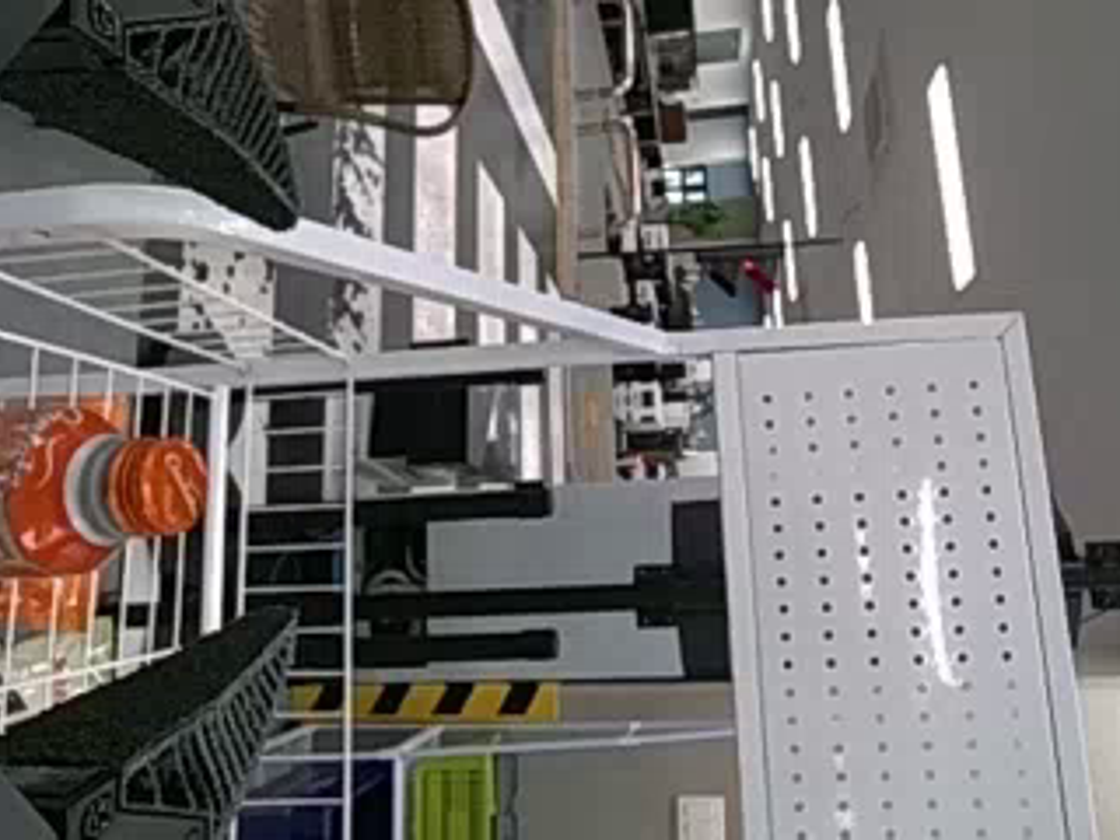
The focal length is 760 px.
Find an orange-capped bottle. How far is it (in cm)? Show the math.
Location: (75, 488)
Endpoints: (85, 411), (85, 572)
Size in pixels = 572 − 411 = 161 px
Actual size ≈ 6.2 cm
Depth = focal length × actual size ÷ size in pixels = 760 × 6.2 ÷ 161 = 29.3 cm
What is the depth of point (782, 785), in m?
0.44
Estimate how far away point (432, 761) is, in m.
1.79
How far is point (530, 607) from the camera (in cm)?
137.8
